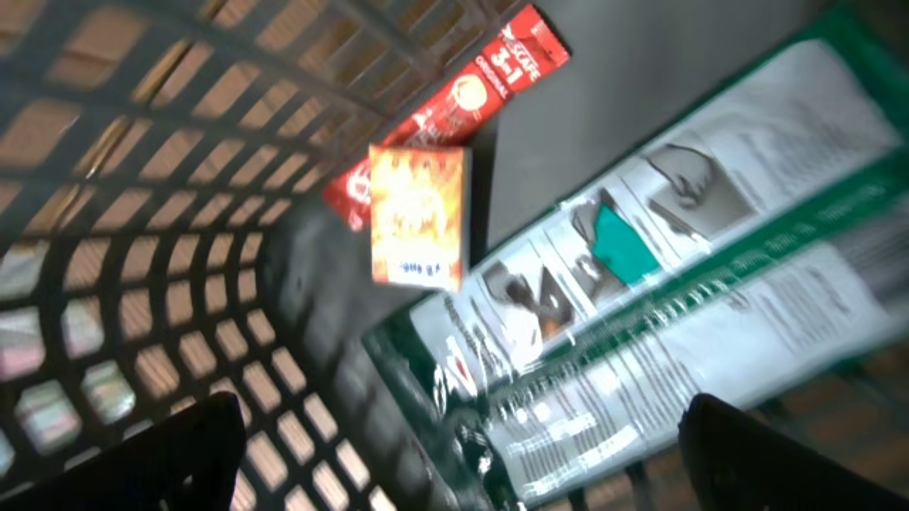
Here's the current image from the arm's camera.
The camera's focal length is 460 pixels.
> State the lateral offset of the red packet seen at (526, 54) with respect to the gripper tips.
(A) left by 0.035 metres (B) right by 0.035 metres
(B) right by 0.035 metres
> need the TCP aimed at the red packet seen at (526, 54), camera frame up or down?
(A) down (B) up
(B) up
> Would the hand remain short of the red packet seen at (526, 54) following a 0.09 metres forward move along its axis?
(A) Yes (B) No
(A) Yes
